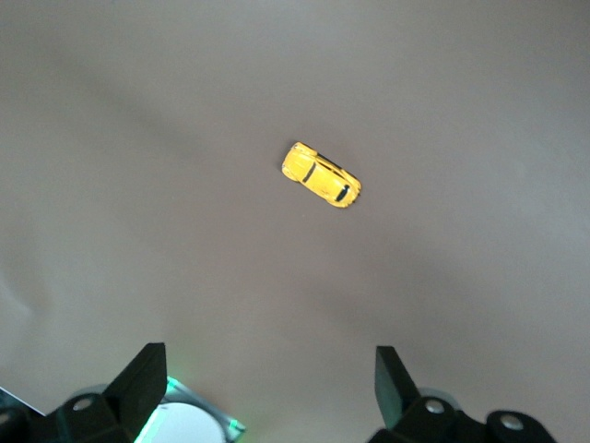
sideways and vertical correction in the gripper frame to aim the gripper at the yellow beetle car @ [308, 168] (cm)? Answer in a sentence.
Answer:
The alignment correction needed for the yellow beetle car @ [308, 168] in the end effector's frame is 2.8 centimetres right and 9.4 centimetres up.
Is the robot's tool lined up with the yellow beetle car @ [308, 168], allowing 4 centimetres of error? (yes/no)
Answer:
No
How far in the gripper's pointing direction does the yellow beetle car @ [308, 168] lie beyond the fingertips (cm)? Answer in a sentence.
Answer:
Projected onto the approach axis, the distance from the fingertips to the yellow beetle car @ [308, 168] comes to 30.1 centimetres.
